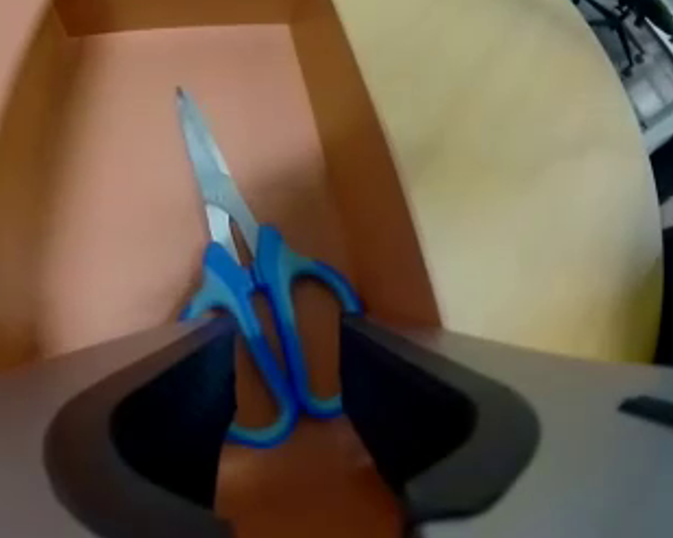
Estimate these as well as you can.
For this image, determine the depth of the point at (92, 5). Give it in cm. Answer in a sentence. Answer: The point at (92, 5) lies at roughly 9.8 centimetres from the camera.
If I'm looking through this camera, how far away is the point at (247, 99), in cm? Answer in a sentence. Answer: From the lens, the point at (247, 99) is about 14.4 centimetres away.
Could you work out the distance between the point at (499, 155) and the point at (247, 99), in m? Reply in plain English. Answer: Straight-line distance, the point at (499, 155) to the point at (247, 99): 0.158 metres.
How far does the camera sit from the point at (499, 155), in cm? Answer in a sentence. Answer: The range from the camera to the point at (499, 155) is 19.3 centimetres.
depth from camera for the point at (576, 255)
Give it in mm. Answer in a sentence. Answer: From the viewpoint of this photo, the point at (576, 255) is 204 millimetres away.
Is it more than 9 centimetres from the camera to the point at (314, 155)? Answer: yes
